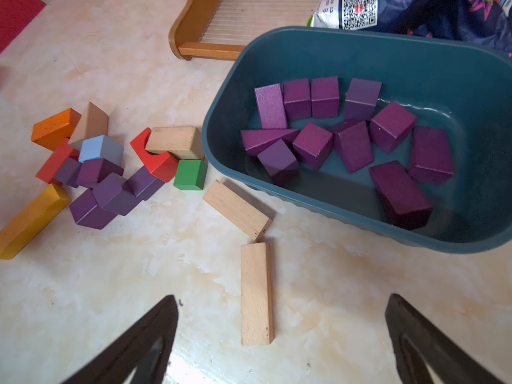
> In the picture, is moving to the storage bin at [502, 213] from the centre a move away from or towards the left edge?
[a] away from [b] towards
[a] away from
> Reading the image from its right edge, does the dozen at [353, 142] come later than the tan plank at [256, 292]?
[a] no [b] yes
[a] no
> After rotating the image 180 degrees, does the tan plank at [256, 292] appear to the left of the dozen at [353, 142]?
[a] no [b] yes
[a] no
